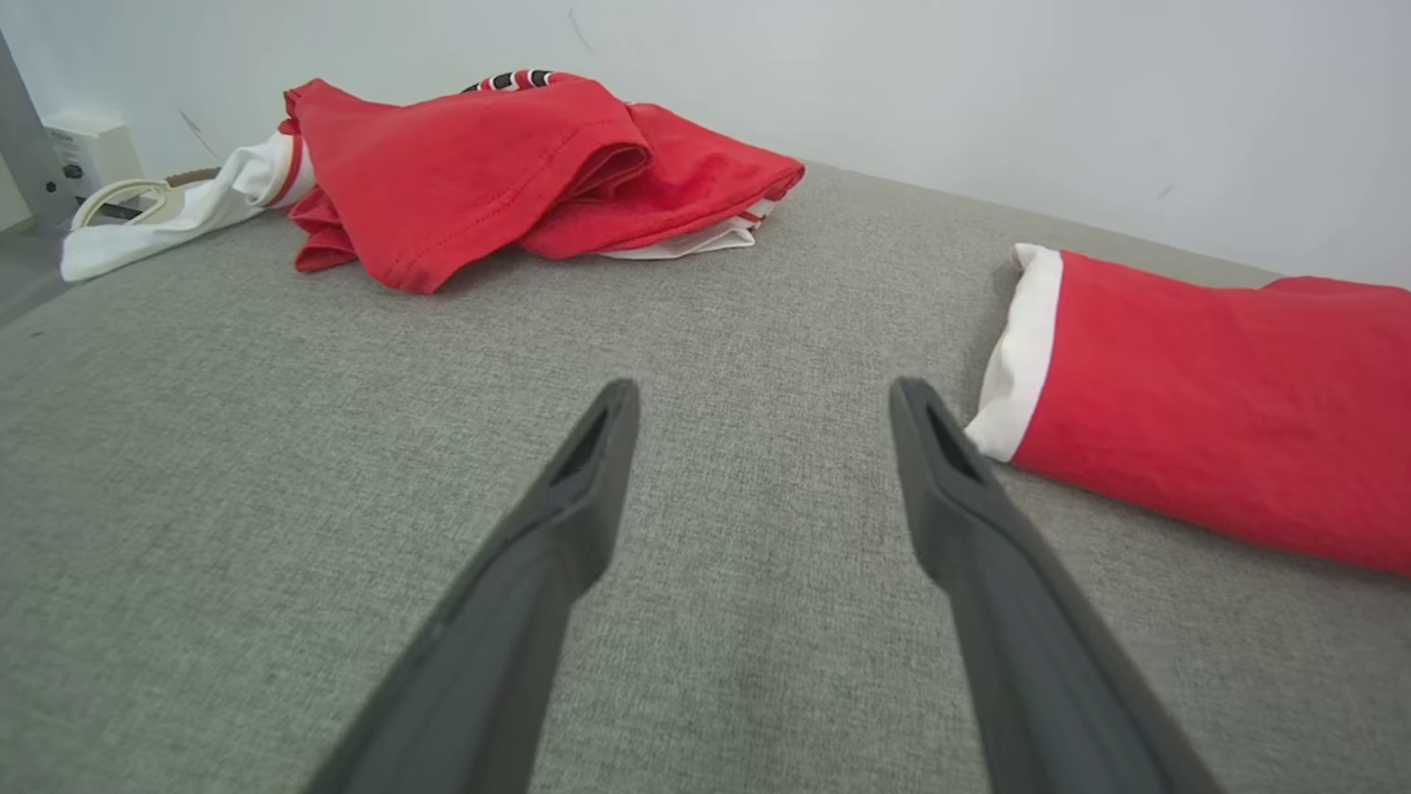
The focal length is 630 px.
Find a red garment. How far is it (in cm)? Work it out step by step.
Location: (552, 169)
Edges: (315, 189), (799, 165)
Span in pixels = √((799 - 315)² + (189 - 165)²) = 485 px
Real span ≈ 19.6 cm
Depth = focal length · real span / span in pixels = 630 · 19.6 / 485 = 25.5 cm
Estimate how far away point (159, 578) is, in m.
0.151
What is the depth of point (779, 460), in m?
0.200
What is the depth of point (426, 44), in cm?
59.5
